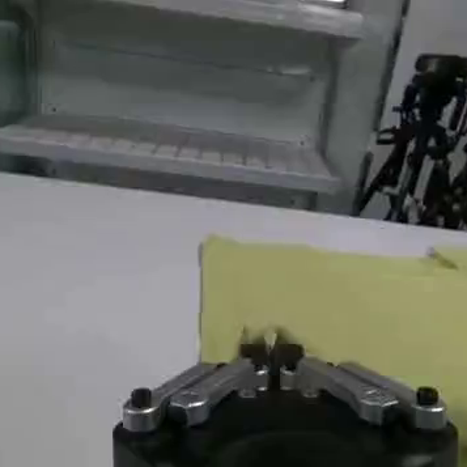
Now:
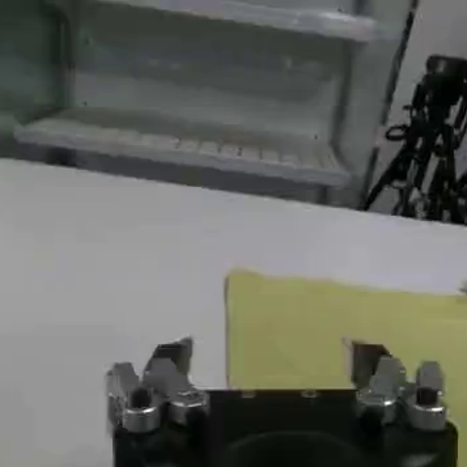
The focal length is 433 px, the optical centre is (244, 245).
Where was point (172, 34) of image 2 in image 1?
[146, 35]
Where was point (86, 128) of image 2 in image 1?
[54, 135]
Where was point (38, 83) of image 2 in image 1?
[0, 87]
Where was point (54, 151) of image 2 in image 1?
[17, 160]
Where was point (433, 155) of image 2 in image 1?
[427, 158]
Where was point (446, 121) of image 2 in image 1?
[439, 122]
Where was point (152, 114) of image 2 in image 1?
[126, 120]
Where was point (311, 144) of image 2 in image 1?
[298, 149]
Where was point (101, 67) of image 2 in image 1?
[70, 70]
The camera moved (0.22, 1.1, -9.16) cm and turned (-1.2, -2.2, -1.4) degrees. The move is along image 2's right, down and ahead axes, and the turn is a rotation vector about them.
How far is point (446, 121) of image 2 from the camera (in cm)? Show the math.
Match in image 1: (439, 122)
Lens distortion: small
Corrected for the turn = (439, 122) rotated by (1.2, 2.2, 1.4) degrees = (464, 115)
Disparity in x = 464 - 446 = 18 px
Pixels from centre = 464 - 244 = 220 px
Depth = (focal length * move right - pixels from centre * move ahead) / disparity = (433 * 0.22 - 220 * (-9.16)) / 18 = (95.26 - (-2015.2)) / 18 = 2110.46 / 18 = 117.2 cm
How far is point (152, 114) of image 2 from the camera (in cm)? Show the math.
Match in image 1: (126, 120)
Lens distortion: small
Corrected for the turn = (126, 120) rotated by (1.2, 2.2, 1.4) degrees = (146, 109)
Disparity in x = 146 - 152 = -6 px, too small to triangulate
Depth by eye ~ 145.9 cm
